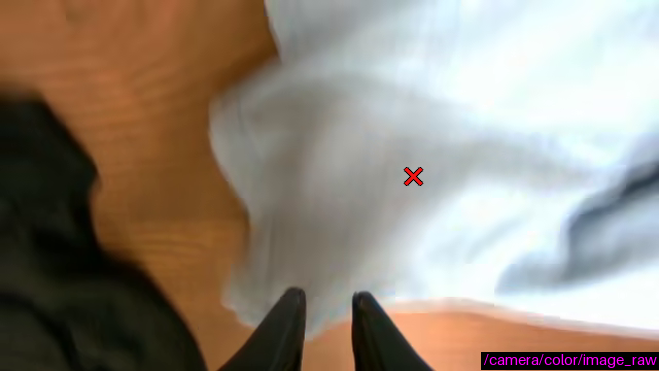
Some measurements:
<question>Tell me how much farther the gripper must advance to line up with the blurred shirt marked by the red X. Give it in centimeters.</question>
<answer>9.6</answer>
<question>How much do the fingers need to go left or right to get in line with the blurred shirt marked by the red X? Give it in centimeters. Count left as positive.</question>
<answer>-4.6</answer>
